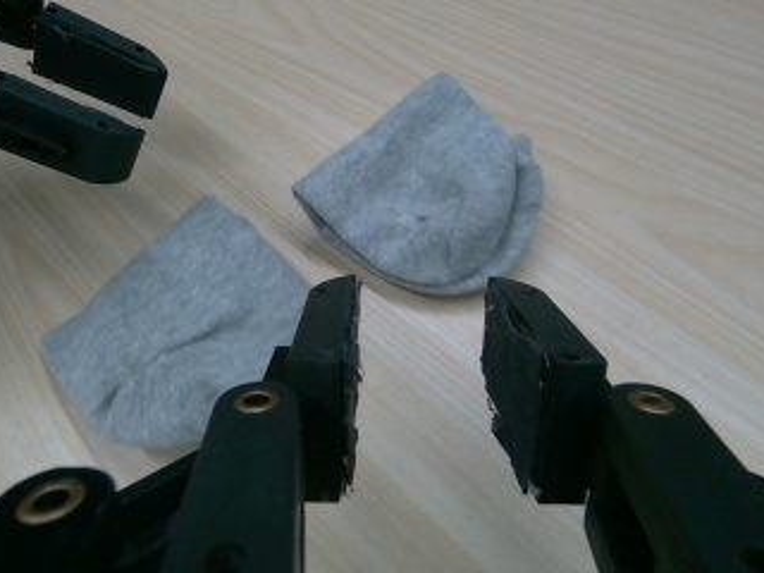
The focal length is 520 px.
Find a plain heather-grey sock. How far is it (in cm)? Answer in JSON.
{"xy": [175, 335], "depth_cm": 16.9}
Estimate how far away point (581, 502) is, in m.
0.078
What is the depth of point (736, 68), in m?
0.248
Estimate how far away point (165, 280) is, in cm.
17.9
